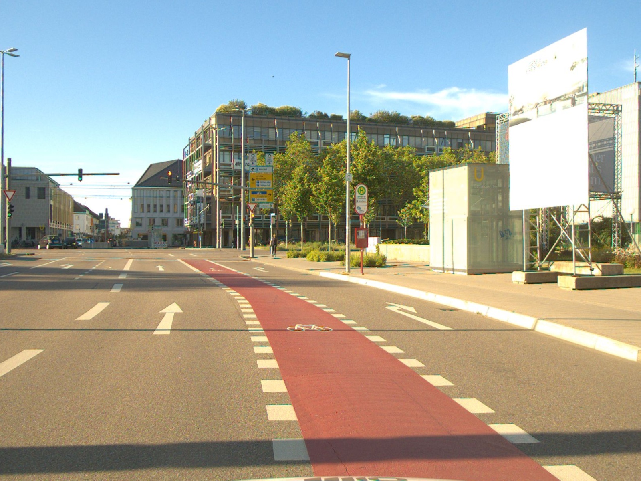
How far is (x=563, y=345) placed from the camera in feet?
31.9

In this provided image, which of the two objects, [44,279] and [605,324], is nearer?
[605,324]

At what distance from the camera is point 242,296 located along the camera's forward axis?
16.7m

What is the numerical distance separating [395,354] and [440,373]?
3.92 ft

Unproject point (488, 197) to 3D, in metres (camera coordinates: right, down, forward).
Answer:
(6.64, -1.62, 25.52)

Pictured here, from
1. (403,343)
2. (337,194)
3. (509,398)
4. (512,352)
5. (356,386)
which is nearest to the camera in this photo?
(509,398)

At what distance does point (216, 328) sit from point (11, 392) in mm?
4754

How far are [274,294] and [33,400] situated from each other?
1158 cm

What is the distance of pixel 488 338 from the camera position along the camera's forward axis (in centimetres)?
1026

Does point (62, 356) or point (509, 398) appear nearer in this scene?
point (509, 398)

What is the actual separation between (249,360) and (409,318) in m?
5.23

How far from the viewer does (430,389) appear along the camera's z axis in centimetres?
671

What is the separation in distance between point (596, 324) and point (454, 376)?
4263 millimetres

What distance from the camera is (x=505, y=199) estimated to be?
25678 mm

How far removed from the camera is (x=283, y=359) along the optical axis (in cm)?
810

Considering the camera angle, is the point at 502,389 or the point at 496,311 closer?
the point at 502,389

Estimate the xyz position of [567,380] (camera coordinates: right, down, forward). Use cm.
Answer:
(276, 149, 724)

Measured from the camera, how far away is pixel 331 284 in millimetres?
21861

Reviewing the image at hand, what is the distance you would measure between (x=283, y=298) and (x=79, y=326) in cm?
654

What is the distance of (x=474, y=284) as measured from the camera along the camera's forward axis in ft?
67.8

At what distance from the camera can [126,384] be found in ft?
21.9

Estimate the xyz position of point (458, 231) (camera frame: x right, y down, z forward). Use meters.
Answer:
(5.55, -0.36, 26.07)

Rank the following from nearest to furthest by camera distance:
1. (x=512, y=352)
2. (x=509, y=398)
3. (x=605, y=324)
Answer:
(x=509, y=398) < (x=512, y=352) < (x=605, y=324)
